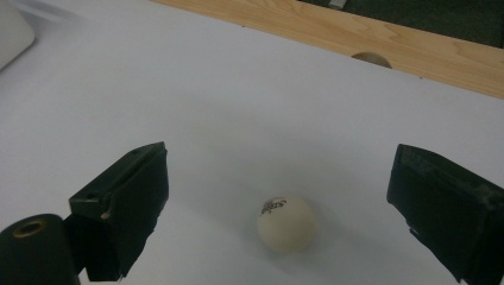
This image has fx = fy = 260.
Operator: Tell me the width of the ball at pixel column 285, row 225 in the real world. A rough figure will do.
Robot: About 4 centimetres across.
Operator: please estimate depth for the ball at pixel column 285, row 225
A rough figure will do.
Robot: Close to 17 centimetres.
